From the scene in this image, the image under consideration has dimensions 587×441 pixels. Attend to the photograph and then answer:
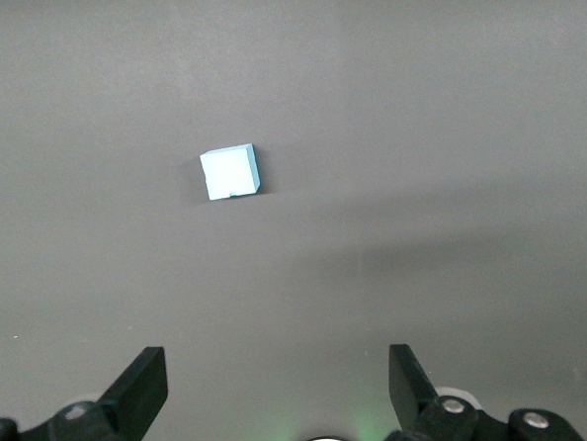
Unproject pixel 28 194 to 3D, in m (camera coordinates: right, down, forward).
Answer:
(-0.388, -0.038, 0.566)

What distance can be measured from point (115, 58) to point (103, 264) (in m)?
0.299

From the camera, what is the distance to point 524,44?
0.505m

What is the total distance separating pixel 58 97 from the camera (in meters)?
0.531

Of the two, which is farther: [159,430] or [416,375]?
[159,430]

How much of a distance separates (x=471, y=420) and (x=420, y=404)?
1.7 centimetres

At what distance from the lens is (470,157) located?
54.4 cm

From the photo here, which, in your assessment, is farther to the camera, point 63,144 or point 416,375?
point 63,144

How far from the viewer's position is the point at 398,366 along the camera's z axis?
0.437ft

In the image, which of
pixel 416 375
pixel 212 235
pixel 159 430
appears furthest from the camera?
pixel 159 430

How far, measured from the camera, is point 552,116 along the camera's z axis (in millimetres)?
527

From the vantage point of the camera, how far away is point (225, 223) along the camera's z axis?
0.575 meters

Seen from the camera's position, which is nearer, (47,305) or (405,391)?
(405,391)

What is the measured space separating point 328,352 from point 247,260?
0.206 metres

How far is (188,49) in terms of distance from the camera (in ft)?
1.686

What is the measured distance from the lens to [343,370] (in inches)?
25.06

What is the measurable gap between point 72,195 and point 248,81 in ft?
1.004

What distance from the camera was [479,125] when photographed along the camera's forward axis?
0.532m

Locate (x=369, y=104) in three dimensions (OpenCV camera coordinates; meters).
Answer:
(0.105, -0.160, 0.528)

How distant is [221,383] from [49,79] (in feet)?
1.721

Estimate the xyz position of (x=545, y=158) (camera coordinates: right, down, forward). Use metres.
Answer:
(0.366, -0.090, 0.543)

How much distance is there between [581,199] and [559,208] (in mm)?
33

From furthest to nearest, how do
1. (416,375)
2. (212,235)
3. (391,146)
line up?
(212,235) → (391,146) → (416,375)
